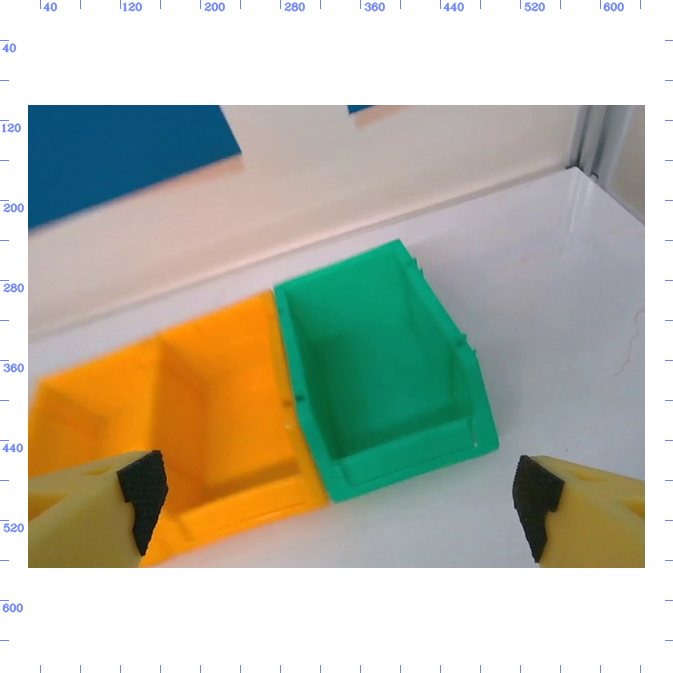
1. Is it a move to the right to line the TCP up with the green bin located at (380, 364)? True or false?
True.
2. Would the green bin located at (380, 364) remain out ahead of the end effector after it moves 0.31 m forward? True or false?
False.
